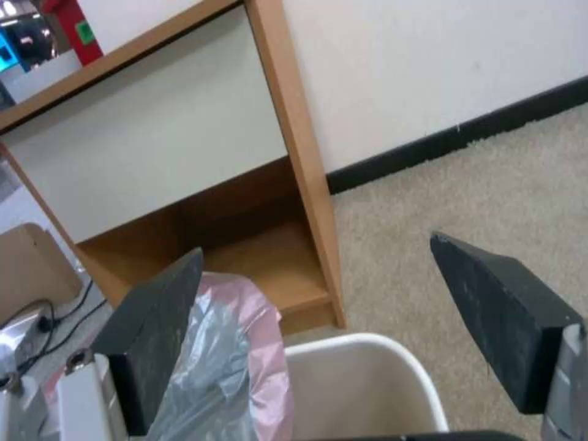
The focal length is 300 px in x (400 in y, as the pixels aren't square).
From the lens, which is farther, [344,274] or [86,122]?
[344,274]

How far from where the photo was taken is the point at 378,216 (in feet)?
2.395

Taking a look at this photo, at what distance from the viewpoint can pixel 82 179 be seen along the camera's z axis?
42.8 cm

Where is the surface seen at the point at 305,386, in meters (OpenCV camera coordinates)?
(0.011, 0.120, 0.290)

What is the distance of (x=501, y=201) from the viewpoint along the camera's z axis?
628 millimetres

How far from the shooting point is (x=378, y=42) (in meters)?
0.678

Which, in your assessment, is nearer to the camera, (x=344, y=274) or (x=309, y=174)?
(x=309, y=174)

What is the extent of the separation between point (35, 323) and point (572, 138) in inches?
57.52

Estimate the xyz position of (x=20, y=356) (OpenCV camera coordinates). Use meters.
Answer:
(-0.749, 0.274, 0.810)

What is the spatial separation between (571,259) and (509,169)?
0.756ft

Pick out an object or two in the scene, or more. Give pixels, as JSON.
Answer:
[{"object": "bag", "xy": [227, 367]}]

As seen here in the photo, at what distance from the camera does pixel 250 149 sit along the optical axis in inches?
16.35

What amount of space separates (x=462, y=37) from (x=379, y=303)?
19.55 inches

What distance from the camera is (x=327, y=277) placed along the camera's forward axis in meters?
0.514

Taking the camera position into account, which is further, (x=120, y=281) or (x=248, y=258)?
(x=248, y=258)

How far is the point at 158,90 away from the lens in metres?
0.373

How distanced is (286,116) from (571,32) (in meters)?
0.733

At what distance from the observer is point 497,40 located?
0.677m
